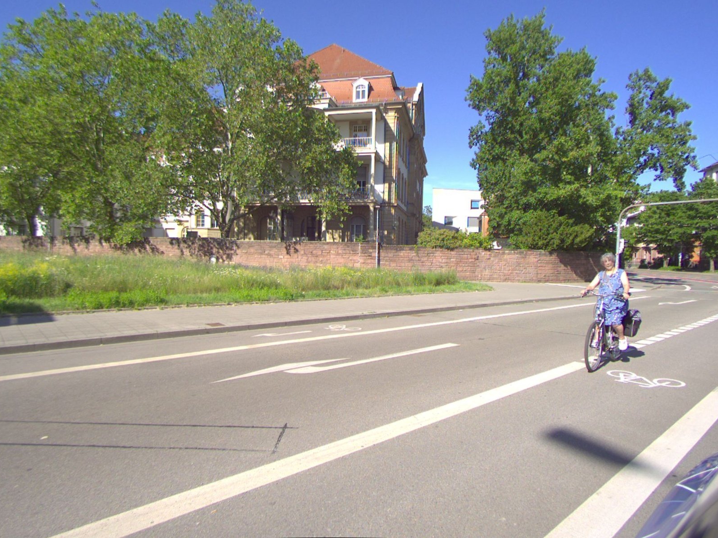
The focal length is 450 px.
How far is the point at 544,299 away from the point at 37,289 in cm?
1846

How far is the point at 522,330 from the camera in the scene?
10.4 m

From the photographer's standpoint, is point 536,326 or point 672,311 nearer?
point 536,326

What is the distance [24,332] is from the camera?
7.71 meters

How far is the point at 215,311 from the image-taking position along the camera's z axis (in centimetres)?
1113

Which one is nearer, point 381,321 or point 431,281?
point 381,321

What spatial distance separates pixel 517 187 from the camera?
35.6m

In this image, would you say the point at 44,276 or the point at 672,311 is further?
the point at 672,311

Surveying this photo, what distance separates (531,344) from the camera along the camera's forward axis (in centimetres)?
862

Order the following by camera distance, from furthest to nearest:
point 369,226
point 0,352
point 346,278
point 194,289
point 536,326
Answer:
point 369,226 > point 346,278 > point 194,289 > point 536,326 > point 0,352

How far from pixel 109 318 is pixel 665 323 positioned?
548 inches

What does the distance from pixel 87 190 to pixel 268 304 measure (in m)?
30.5

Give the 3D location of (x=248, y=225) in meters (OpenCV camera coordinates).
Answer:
(-11.44, -4.32, 45.38)

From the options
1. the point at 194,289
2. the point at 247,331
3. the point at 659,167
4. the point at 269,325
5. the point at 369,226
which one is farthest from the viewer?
the point at 369,226

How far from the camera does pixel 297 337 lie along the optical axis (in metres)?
8.86

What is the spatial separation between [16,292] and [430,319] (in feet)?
34.6

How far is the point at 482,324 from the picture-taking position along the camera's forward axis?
37.3 ft

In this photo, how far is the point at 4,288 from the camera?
10388mm

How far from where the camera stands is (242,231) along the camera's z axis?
45513mm

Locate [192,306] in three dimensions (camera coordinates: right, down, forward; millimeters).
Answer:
(-4447, 971, 11683)

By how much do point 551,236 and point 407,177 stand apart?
22670 mm

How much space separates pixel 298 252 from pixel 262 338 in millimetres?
22402

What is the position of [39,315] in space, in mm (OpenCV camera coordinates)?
(-7010, 979, 9395)
